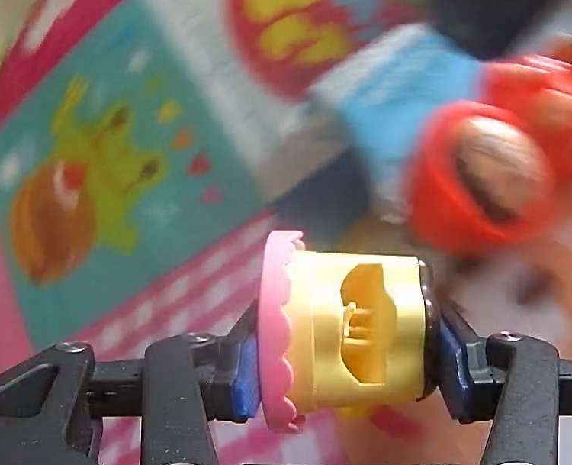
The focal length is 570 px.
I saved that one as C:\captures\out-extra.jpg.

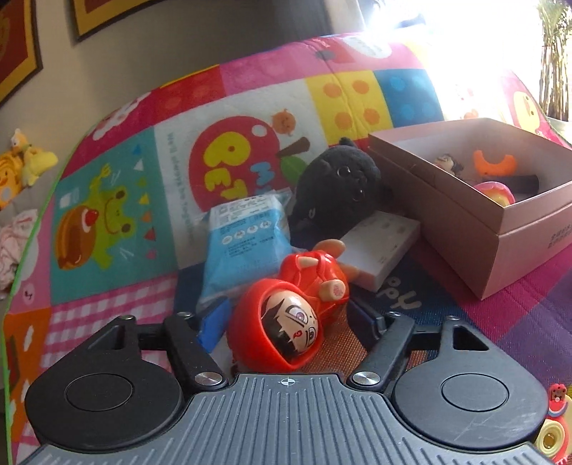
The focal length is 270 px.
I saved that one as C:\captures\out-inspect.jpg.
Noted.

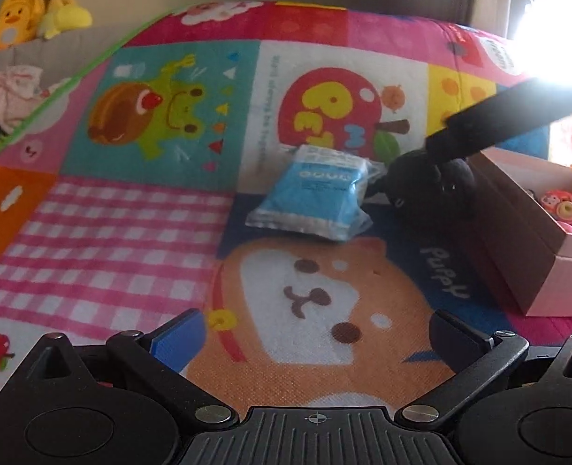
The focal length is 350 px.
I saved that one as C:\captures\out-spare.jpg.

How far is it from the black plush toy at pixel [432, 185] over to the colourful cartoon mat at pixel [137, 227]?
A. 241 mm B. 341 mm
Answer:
A
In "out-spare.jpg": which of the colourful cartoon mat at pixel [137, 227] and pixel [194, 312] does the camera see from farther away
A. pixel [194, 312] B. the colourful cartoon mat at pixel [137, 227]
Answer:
B
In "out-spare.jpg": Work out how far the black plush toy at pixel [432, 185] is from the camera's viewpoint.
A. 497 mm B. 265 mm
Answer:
B
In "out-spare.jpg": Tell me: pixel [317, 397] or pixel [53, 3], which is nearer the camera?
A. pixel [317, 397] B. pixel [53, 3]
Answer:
A
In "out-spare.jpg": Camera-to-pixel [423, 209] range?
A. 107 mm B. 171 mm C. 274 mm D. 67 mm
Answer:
C
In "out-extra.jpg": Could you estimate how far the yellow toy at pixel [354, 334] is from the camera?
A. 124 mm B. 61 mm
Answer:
A
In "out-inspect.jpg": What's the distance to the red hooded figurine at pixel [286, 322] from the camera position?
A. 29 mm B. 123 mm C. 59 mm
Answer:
B
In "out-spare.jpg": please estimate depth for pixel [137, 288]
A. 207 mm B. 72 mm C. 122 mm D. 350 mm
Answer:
A
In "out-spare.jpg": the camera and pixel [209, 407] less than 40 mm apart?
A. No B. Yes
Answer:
A
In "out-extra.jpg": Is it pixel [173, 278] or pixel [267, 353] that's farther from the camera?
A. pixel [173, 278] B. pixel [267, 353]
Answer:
A
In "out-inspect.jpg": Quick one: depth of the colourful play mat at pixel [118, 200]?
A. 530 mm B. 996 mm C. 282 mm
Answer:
C
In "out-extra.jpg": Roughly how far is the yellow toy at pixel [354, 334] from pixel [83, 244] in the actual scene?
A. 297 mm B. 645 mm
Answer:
A
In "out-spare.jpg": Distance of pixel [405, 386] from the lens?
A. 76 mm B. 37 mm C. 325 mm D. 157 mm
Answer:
D
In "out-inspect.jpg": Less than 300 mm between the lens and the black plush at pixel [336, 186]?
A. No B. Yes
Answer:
B
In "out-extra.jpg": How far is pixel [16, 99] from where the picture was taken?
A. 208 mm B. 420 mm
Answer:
B
